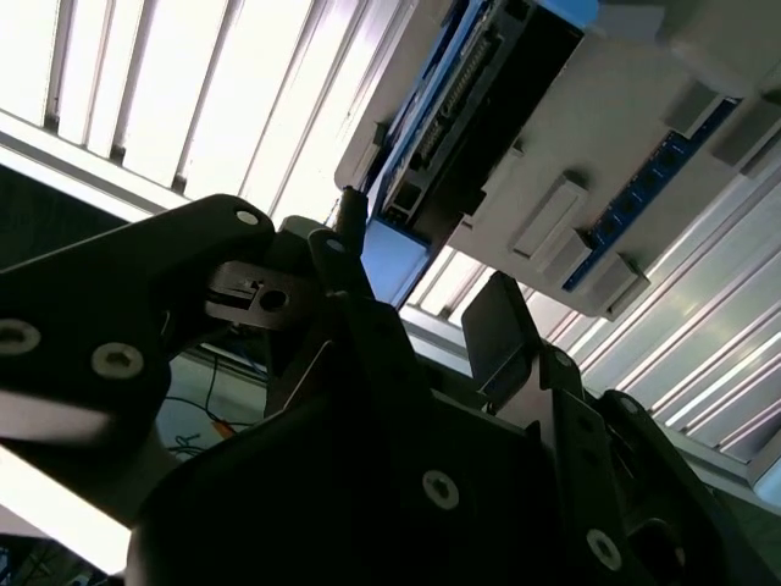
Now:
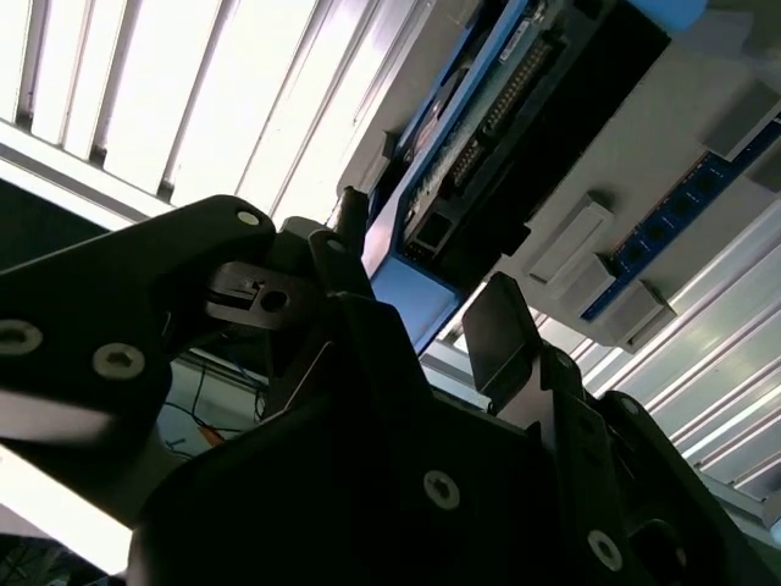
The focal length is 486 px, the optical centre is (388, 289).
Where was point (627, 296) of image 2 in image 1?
[605, 268]
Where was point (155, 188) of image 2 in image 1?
[169, 182]
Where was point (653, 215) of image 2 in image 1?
[624, 191]
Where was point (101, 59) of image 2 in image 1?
[119, 65]
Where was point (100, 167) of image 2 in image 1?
[120, 165]
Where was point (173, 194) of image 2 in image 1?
[186, 187]
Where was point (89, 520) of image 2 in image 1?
on the gripper
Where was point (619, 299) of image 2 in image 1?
[596, 270]
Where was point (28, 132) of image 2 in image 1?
[55, 134]
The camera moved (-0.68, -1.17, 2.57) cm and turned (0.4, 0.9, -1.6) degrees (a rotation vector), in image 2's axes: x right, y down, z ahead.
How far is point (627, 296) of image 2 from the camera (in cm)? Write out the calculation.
Same point in image 1: (605, 268)
Lens distortion: small
Corrected for the turn = (605, 268) rotated by (-0.4, -0.9, 1.6) degrees = (596, 277)
Parallax in x = 596 − 627 = -31 px
Pixels from centre = 596 − 388 = 208 px
Depth = (focal length × move right − pixels from centre × move ahead) / parallax = (486 × (-0.68) − 208 × 2.57) / (-31) = (-330.48 − 534.56) / (-31) = -865.04 / (-31) = 27.9 cm
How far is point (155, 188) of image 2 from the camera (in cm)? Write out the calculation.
Same point in image 1: (169, 182)
Lens distortion: small
Corrected for the turn = (169, 182) rotated by (-0.4, -0.9, 1.6) degrees = (163, 179)
Parallax in y = 179 − 188 = -9 px, too small to triangulate
Depth ≈ 27.8 cm
